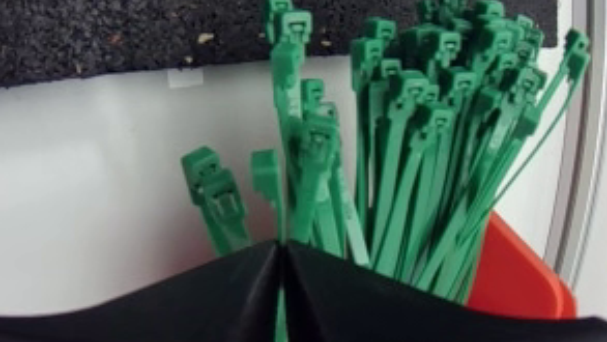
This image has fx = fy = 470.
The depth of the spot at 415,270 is 15.5 centimetres.
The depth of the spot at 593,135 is 40.9 centimetres.
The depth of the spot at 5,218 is 14.5 centimetres.
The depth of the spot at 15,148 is 14.2 centimetres.
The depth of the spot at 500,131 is 13.7 centimetres.
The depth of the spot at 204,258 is 20.2 centimetres.
